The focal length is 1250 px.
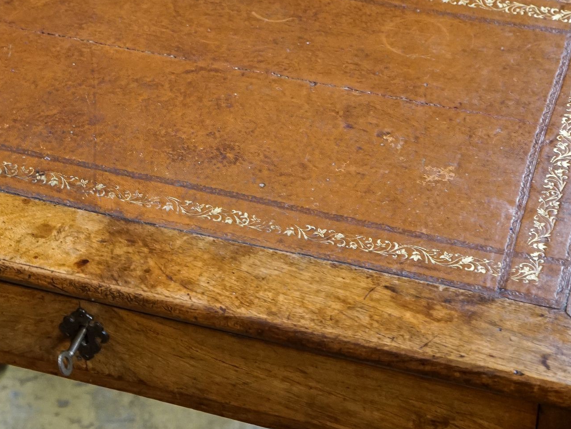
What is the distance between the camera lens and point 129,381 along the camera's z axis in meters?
1.12

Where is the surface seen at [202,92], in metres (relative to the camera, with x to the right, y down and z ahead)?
(-0.08, -0.12, 1.19)

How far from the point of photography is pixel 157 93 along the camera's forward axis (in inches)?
46.6

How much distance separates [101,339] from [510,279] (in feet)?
1.14

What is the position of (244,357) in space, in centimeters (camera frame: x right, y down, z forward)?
(-3, 12, 105)

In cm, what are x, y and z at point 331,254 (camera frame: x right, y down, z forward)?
(4, 3, 104)

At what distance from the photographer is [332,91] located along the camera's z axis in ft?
3.92

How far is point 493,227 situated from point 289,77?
260 mm

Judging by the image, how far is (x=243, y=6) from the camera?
4.24 feet

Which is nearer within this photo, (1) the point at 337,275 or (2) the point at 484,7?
(1) the point at 337,275

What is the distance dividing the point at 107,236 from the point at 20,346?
6.1 inches

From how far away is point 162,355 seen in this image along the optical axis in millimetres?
1074

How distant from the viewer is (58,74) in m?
1.20

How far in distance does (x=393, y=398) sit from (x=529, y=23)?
45 centimetres

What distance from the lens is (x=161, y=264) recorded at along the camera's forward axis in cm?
102

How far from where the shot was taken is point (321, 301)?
1.00 m

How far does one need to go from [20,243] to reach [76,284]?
0.07m

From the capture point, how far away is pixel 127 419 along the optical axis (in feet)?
5.98

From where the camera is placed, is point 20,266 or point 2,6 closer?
point 20,266

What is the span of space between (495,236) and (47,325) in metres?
0.39
